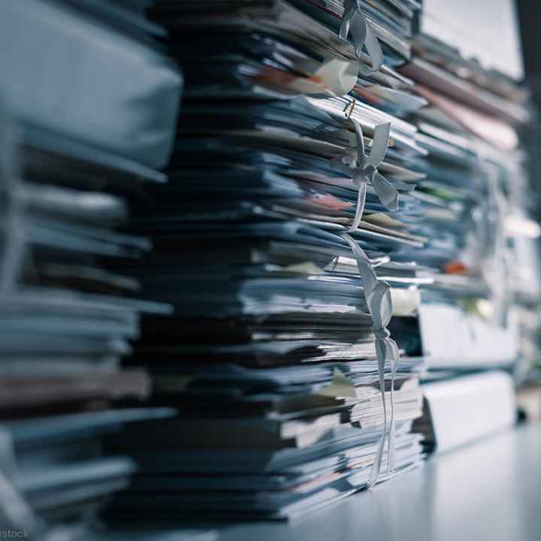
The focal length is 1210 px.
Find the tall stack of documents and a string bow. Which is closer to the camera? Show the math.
Tall stack of documents: at (472, 232), depth ≈ 150.7 cm
String bow: at (382, 348), depth ≈ 109.7 cm
Depths: 109.7 < 150.7
Answer: string bow
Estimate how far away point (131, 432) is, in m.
0.991
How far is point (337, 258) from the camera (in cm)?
108.1
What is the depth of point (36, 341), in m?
0.856
